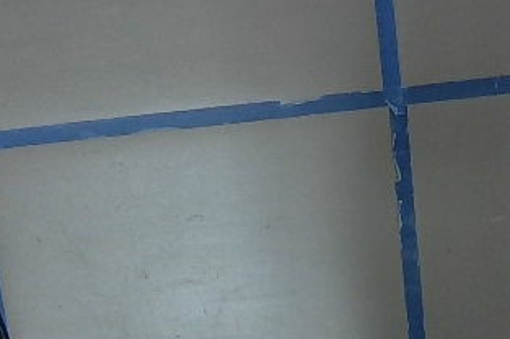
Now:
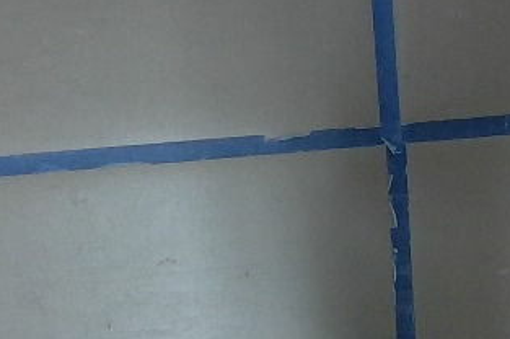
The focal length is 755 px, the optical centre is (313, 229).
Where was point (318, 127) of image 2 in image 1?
[328, 92]
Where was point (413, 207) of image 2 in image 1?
[415, 162]
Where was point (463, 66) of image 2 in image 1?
[457, 33]
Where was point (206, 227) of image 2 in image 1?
[230, 185]
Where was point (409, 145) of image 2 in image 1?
[410, 106]
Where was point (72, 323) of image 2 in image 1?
[113, 275]
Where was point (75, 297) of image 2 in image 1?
[115, 251]
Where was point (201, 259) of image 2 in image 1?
[226, 215]
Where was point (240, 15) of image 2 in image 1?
out of view
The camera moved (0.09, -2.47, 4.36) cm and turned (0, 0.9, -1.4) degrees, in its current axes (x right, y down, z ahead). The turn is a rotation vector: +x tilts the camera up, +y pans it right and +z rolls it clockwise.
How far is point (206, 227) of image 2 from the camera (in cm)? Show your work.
Match in image 1: (230, 185)
Lens distortion: small
With the camera's turn undone = (230, 185) rotated by (0, -0.9, 1.4) degrees = (219, 183)
Shift in y = 183 - 227 = -44 px
Pixels from centre = 183 - 229 = -46 px
Depth = (focal length * move down - pixels from centre * move ahead) / shift = (755 * (-2.47) - (-46) * 4.36) / (-44) = (-1864.85 - (-200.56)) / (-44) = -1664.29 / (-44) = 37.8 cm
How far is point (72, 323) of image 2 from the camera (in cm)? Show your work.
Match in image 1: (113, 275)
Lens distortion: small
With the camera's turn undone = (113, 275) rotated by (0, -0.9, 1.4) degrees = (99, 270)
Shift in y = 270 - 323 = -53 px
Pixels from centre = 270 - 229 = 41 px
Depth = (focal length * move down - pixels from centre * move ahead) / shift = (755 * (-2.47) - 41 * 4.36) / (-53) = (-1864.85 - 178.76) / (-53) = -2043.61 / (-53) = 38.6 cm
